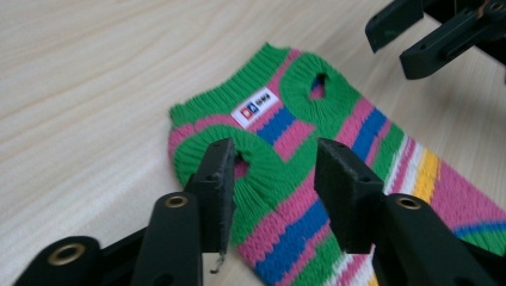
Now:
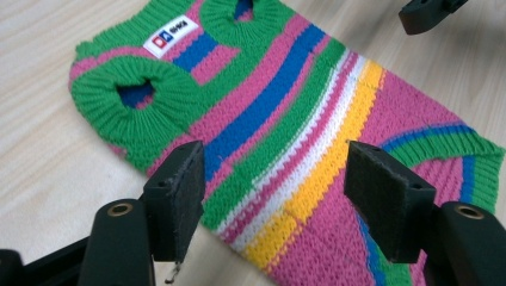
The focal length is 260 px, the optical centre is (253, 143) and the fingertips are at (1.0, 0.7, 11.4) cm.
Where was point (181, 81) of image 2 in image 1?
[268, 156]
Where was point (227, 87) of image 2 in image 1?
[307, 165]
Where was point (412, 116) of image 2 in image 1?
[467, 209]
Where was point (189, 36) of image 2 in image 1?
[271, 109]
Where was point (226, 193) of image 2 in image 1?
[310, 277]
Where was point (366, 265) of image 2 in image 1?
out of view
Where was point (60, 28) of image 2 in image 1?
[153, 85]
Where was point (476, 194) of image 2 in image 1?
out of view
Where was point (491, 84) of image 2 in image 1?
out of view
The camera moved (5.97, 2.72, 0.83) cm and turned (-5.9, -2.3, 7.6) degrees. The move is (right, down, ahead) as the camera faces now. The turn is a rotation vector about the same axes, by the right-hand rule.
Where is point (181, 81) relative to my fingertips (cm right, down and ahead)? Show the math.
In image 1: (268, 156)
Lens distortion: small
With the camera's turn undone = (268, 156) rotated by (5.9, 2.3, -7.6) degrees = (278, 126)
Parallax in x = 278 - 181 = 97 px
Pixels from centre = 278 - 253 = 25 px
Depth = (focal length * move right - pixels from centre * move ahead) / parallax = (260 * 5.97 - 25 * 0.83) / 97 = (1552.2 - 20.75) / 97 = 1531.45 / 97 = 15.8 cm
Right of the camera = (x - centre x) * depth / focal length = (181 - 253) * 15.8 / 260 = -4.4 cm
Down from the camera = (y - centre y) * depth / focal length = (81 - 143) * 15.8 / 260 = -3.8 cm
Offset = (right, down, depth) - fingertips = (-4.4, -3.8, 15.8) - (1.0, 0.7, 11.4) = (-5.4, -4.5, 4.4) cm
Is that point where the fingertips would close? no
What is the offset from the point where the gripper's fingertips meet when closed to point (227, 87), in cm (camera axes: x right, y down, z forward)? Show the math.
In image 1: (307, 165)
Lens distortion: small
With the camera's turn undone = (307, 165) rotated by (5.9, 2.3, -7.6) degrees = (319, 130)
Parallax in x = 319 - 227 = 92 px
Pixels from centre = 319 - 253 = 66 px
Depth = (focal length * move right - pixels from centre * move ahead) / parallax = (260 * 5.97 - 66 * 0.83) / 92 = (1552.2 - 54.78) / 92 = 1497.42 / 92 = 16.3 cm
Right of the camera = (x - centre x) * depth / focal length = (227 - 253) * 16.3 / 260 = -1.6 cm
Down from the camera = (y - centre y) * depth / focal length = (87 - 143) * 16.3 / 260 = -3.5 cm
Offset = (right, down, depth) - fingertips = (-1.6, -3.5, 16.3) - (1.0, 0.7, 11.4) = (-2.6, -4.2, 4.9) cm
Is that point where the fingertips would close? no
